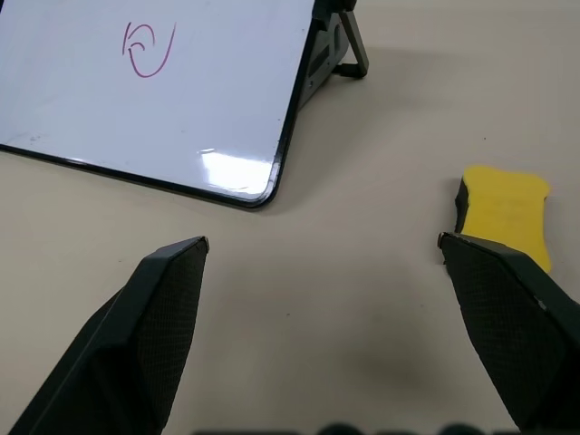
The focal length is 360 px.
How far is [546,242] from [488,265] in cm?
11.0

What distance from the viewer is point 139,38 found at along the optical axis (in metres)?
0.227

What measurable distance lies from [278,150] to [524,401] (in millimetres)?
148

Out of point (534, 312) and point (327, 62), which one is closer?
point (534, 312)

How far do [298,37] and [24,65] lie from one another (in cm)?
21.1

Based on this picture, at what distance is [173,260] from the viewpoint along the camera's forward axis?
0.251 feet

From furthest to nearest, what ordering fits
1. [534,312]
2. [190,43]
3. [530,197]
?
[190,43] → [530,197] → [534,312]

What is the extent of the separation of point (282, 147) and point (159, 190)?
0.080m

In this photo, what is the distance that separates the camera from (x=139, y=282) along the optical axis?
0.069m

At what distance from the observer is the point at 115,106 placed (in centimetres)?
22.8

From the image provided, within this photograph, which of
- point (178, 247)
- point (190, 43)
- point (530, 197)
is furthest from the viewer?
point (190, 43)

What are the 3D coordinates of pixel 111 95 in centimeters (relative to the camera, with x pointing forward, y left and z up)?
(23.0, 11.3, 7.9)

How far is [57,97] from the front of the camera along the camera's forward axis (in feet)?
0.805

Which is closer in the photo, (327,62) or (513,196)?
(513,196)

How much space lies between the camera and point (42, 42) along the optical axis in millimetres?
256

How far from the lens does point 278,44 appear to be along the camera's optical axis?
0.639 feet

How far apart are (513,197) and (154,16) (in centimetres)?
23.0

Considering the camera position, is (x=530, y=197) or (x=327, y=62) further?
(x=327, y=62)

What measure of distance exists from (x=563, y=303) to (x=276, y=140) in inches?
5.81

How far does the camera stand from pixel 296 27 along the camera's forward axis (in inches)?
7.59

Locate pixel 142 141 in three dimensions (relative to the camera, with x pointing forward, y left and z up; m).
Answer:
(0.218, 0.087, 0.046)

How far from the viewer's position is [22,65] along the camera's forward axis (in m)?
0.260

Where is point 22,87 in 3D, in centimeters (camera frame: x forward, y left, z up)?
(25.8, 19.2, 9.5)
